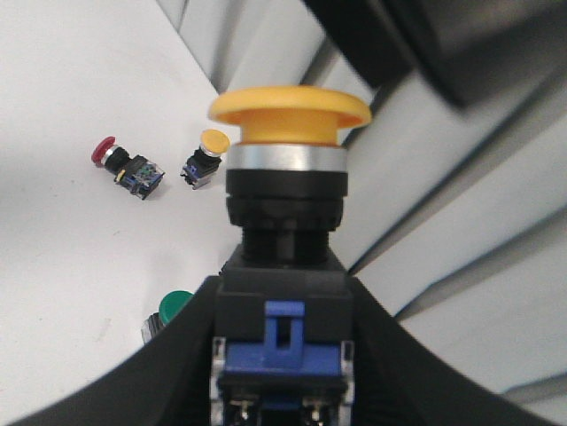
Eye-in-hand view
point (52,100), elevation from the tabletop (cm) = 0.0
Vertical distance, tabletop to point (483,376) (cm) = 11.0
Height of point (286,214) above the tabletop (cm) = 36.3
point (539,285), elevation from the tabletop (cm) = 23.2
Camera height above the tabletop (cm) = 43.4
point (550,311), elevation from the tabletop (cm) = 22.5
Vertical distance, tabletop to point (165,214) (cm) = 0.0
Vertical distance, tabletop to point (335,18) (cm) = 38.8
